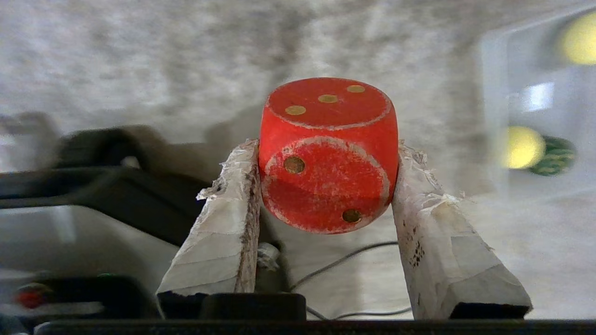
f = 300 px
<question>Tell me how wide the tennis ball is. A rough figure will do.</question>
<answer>Just about 0.06 m.</answer>
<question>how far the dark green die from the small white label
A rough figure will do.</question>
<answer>Looks like 0.10 m.</answer>
